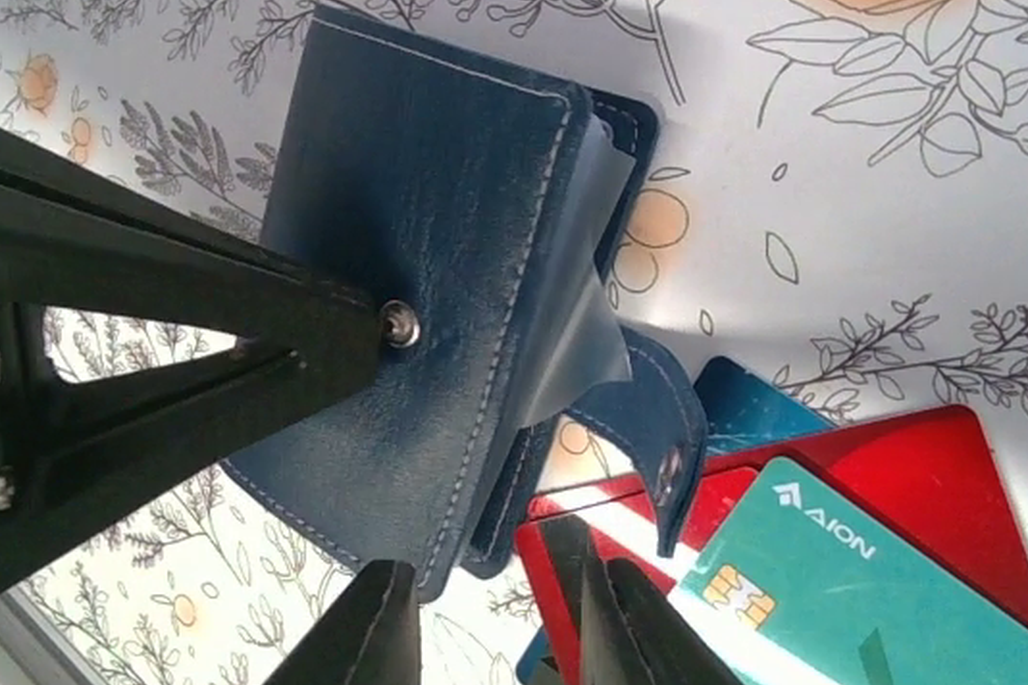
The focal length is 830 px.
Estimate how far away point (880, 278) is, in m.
0.136
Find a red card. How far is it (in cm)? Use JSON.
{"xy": [907, 464], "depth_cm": 13.6}
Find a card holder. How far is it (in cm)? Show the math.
Location: (437, 133)
Edge pixels: (335, 557), (491, 57)
Size in the image = √((491 − 335)² + (557 − 57)²) = 524 px
Physical size ≈ 9.8 cm
Distance from the camera = focal length × physical size / size in the image = 830 × 9.8 / 524 = 15.5 cm
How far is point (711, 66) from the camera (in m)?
0.148
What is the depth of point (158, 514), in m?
0.236
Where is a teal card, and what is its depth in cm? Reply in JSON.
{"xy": [878, 657], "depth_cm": 13.8}
